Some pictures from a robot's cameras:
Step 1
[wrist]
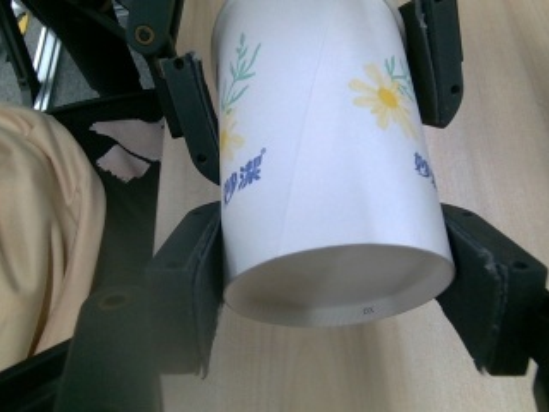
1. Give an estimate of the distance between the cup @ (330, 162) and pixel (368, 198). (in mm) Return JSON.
{"answer_mm": 9}
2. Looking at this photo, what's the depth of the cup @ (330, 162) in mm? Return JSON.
{"answer_mm": 65}
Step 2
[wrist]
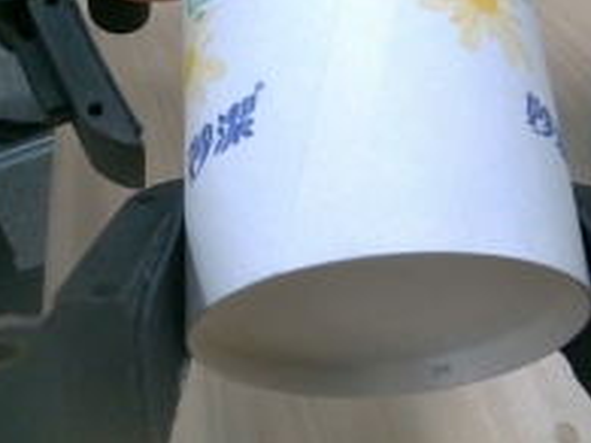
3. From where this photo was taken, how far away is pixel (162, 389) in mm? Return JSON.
{"answer_mm": 72}
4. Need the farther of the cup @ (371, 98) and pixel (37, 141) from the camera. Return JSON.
{"answer": "pixel (37, 141)"}
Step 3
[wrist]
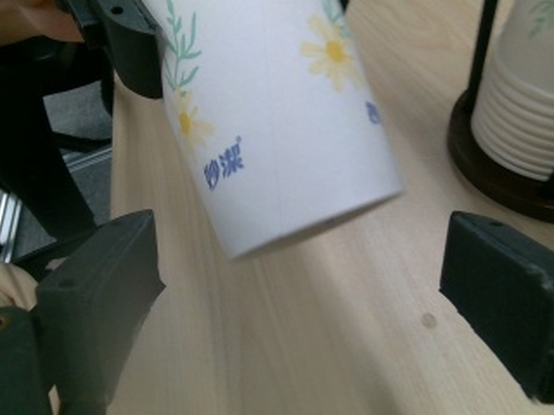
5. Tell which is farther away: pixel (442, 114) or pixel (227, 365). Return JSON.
{"answer": "pixel (442, 114)"}
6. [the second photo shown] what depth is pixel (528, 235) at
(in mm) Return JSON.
{"answer_mm": 64}
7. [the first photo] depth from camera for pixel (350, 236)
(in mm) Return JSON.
{"answer_mm": 60}
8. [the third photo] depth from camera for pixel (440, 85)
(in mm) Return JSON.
{"answer_mm": 245}
